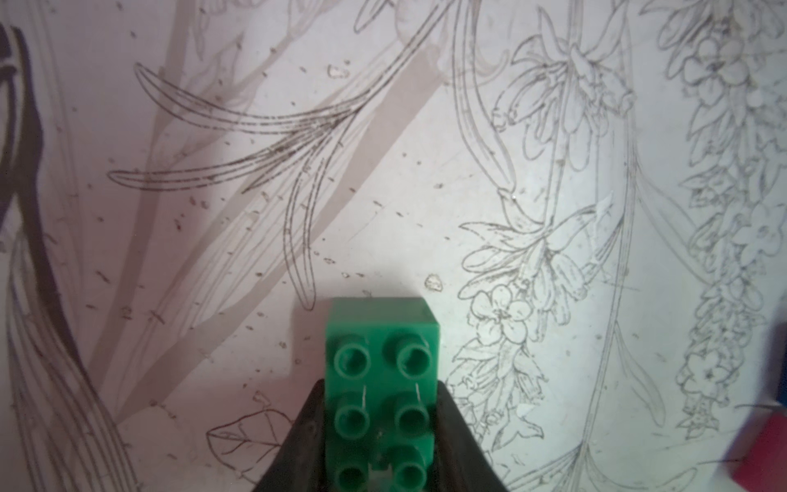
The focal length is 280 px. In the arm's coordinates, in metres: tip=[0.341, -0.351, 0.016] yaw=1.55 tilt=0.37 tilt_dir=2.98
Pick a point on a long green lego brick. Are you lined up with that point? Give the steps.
Long green lego brick: pixel (382, 374)
Where the gripper would land: (381, 397)
Error right in the picture ≈ 0.000 m
Error up in the picture ≈ 0.017 m
Picture right, in the arm's axes = (cos(yaw), sin(yaw)) = (cos(1.55), sin(1.55)) = (0.021, 1.000)
Picture up, in the arm's axes = (-sin(yaw), cos(yaw)) = (-1.000, 0.021)
Move = error right × picture right + error up × picture up = 0.000 × (0.021, 1.000) + 0.017 × (-1.000, 0.021) = (-0.017, 0.000) m
New position = tip + move = (0.341, -0.351) + (-0.017, 0.000) = (0.324, -0.351) m
Length of the move = √((-0.017)² + 0.000²) = 0.017 m
Lined up (within 0.02 m)? 0.017 < 0.02, so yes
